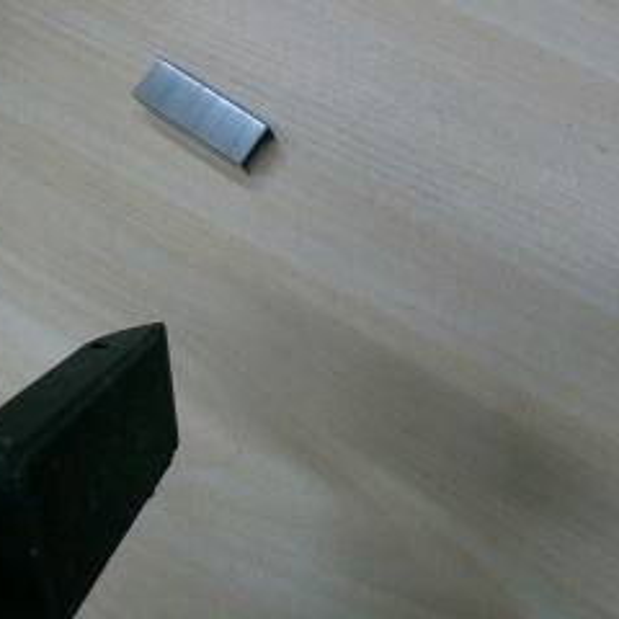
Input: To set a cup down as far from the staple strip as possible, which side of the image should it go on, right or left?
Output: right
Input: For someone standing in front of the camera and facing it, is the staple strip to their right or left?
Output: right
